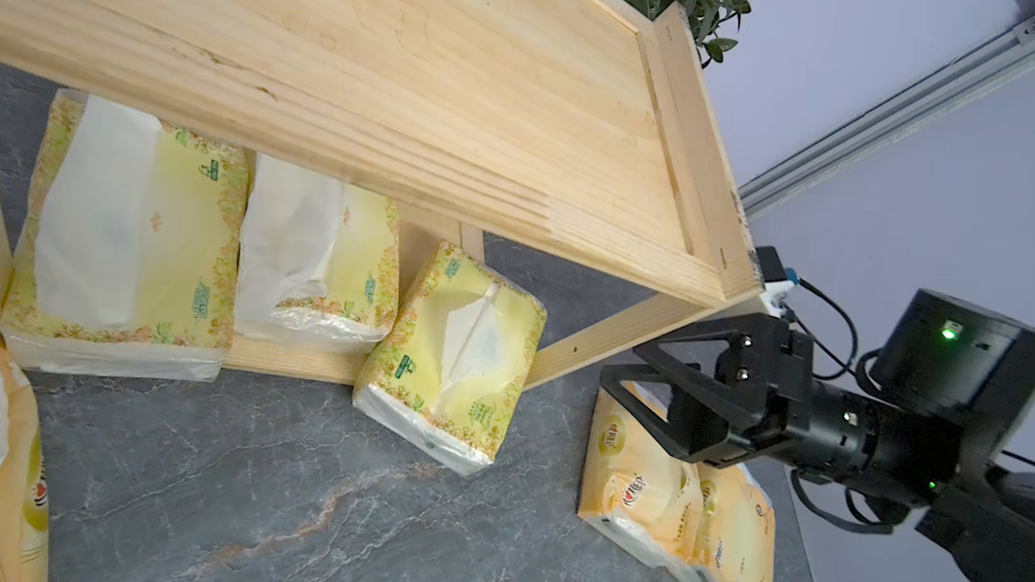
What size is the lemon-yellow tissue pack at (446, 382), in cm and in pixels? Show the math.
Actual size: about 12.9 cm
Opposite edges: (411, 442), (508, 281)
Size in pixels = sqrt((508 - 411)^2 + (442 - 281)^2) = 188 px
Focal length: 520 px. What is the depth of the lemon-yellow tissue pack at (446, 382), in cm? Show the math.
Distance from the camera = focal length * actual size / size in pixels = 520 * 12.9 / 188 = 35.7 cm
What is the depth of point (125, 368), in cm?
25.9
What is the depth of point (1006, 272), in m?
0.59
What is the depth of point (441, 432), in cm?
32.4
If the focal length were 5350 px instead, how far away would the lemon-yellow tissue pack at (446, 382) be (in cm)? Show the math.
Distance from the camera = focal length * actual size / size in pixels = 5350 * 12.9 / 188 = 367.1 cm
